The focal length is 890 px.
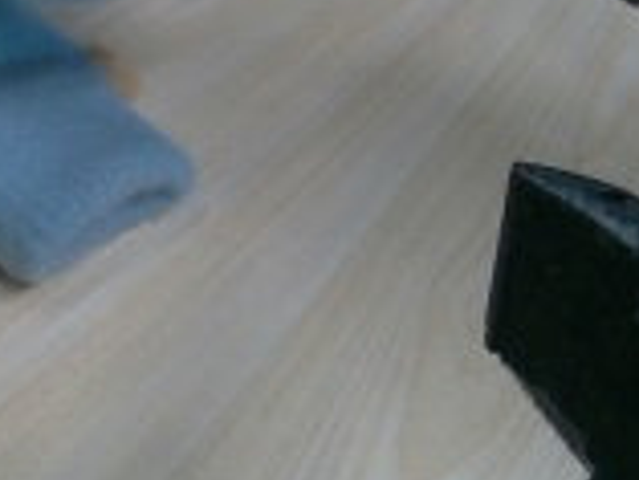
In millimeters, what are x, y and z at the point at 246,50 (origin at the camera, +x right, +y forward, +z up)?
(-22, 264, 57)

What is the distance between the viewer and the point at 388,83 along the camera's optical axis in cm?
28.9

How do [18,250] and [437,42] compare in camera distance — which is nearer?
[18,250]

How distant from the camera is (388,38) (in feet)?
1.016

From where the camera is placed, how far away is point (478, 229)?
0.843ft

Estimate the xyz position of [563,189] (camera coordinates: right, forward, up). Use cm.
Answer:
(2.4, 9.8, 0.5)

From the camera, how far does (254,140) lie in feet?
0.778

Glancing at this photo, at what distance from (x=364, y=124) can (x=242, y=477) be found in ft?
0.421

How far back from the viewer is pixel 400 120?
278 mm

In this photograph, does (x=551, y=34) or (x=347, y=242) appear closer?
(x=347, y=242)

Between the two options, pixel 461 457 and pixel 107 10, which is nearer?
pixel 461 457

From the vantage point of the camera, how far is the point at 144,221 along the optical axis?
0.639 feet

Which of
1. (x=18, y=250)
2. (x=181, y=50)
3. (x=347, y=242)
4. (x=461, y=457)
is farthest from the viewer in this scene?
(x=181, y=50)

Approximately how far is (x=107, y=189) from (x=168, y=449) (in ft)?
0.170

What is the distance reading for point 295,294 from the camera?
0.206 m

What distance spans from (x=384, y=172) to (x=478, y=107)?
0.066 metres

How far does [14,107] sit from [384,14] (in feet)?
0.578

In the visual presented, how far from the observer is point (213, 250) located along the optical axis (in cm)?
20.3

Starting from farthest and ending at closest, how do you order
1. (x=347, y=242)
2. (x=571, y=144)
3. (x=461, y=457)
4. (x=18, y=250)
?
(x=571, y=144) > (x=347, y=242) > (x=461, y=457) > (x=18, y=250)

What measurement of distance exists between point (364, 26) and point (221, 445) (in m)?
0.181

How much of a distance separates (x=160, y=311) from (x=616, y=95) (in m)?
0.237

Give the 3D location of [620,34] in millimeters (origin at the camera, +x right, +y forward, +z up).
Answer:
(124, 403, 88)

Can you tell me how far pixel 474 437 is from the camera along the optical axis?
0.204 metres
